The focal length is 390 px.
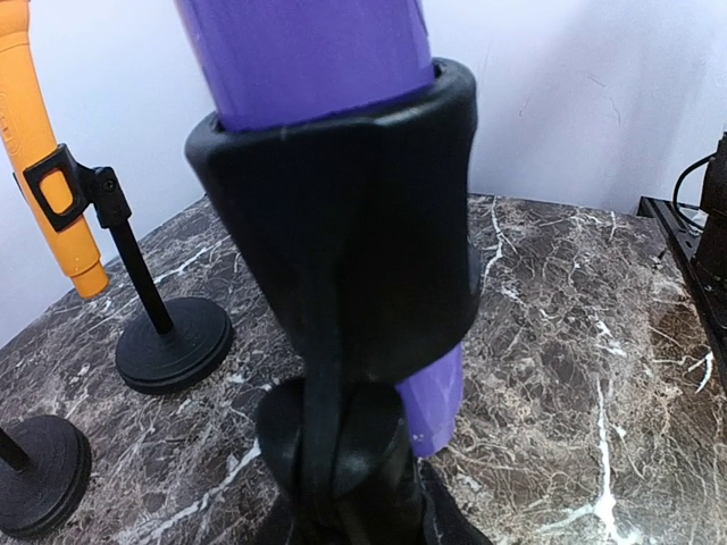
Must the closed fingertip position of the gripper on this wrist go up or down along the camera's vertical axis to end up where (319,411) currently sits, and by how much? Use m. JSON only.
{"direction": "up", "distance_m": 0.033}

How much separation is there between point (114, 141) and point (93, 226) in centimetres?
13.1

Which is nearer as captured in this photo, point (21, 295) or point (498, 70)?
point (21, 295)

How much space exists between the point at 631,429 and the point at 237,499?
0.25 meters

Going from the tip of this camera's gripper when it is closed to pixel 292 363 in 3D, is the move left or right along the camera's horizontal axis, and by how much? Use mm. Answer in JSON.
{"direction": "left", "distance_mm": 50}

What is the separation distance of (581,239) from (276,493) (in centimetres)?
40.2

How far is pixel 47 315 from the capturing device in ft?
1.25

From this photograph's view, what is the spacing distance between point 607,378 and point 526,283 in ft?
0.42

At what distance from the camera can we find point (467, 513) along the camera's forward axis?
179 mm

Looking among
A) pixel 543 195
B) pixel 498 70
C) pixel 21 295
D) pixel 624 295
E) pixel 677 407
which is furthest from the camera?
pixel 543 195

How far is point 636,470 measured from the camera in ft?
0.57

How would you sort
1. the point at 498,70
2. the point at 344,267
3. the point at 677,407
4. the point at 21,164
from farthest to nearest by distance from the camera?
the point at 498,70 > the point at 677,407 > the point at 21,164 > the point at 344,267

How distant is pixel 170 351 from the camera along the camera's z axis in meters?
0.29

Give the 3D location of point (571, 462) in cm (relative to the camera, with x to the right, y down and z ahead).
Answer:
(13.2, 11.4, 19.1)

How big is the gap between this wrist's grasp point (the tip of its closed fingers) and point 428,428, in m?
0.02

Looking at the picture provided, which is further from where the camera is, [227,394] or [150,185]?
[150,185]

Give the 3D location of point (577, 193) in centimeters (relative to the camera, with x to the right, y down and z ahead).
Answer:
(34.5, -12.4, 52.5)

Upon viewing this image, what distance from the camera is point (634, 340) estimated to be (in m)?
0.26

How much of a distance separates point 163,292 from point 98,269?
17.3 centimetres

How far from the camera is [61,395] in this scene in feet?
0.89

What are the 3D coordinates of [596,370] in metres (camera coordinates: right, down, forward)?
(0.181, 0.072, 0.245)

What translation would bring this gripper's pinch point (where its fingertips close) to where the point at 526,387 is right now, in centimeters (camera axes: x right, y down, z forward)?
(11.8, 2.5, 15.3)

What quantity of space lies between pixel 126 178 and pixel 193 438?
451 mm

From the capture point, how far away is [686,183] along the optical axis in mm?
439

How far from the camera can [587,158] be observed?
491 millimetres

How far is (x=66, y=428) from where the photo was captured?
22.6cm

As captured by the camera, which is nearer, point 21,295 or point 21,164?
point 21,164
